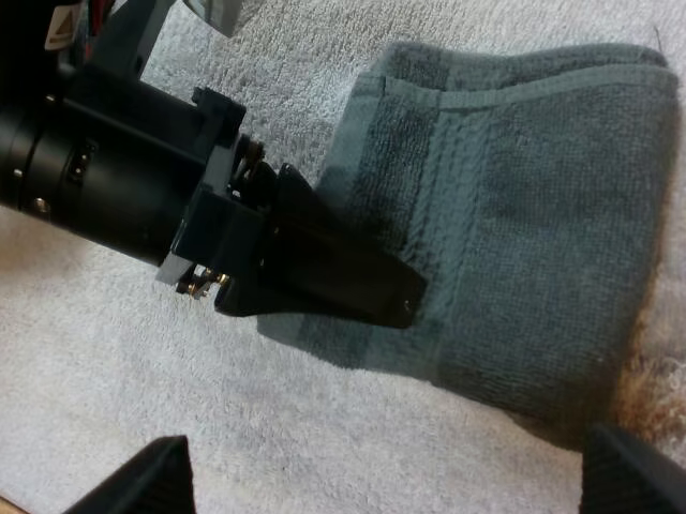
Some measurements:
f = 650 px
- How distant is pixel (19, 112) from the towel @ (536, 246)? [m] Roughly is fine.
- roughly 0.20 m
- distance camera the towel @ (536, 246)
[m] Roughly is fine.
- roughly 0.28 m
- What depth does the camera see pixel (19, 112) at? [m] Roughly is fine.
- roughly 0.19 m
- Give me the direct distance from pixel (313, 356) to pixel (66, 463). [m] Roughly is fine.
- roughly 0.17 m
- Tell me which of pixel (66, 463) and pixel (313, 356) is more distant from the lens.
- pixel (66, 463)
